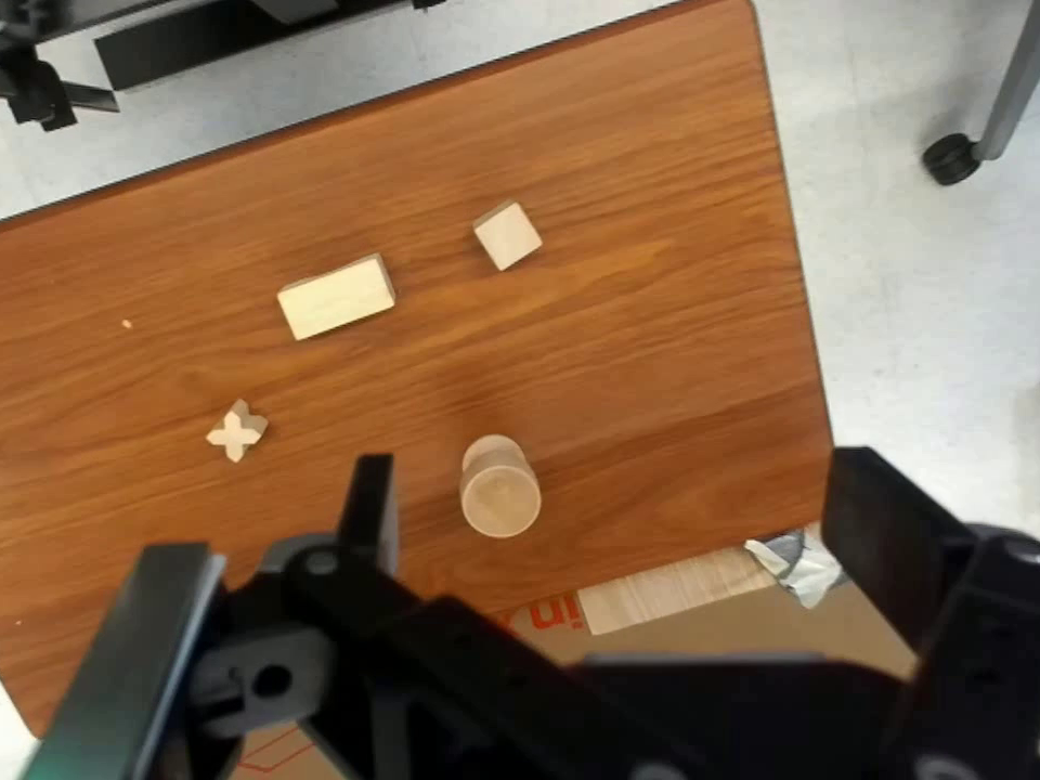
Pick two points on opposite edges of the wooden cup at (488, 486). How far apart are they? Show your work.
True span ≈ 4.6 cm
Edges: (460, 486), (538, 486)
Span in pixels = 538 − 460 = 78 px
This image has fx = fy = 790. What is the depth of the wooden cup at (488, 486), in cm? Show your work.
Depth = focal length × true span / span in pixels = 790 × 4.6 / 78 = 46.6 cm
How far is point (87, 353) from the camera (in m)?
0.485
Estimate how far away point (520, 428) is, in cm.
51.0
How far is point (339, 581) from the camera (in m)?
0.109
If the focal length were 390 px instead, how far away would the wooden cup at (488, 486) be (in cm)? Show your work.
Depth = focal length × true span / span in pixels = 390 × 4.6 / 78 = 23.0 cm
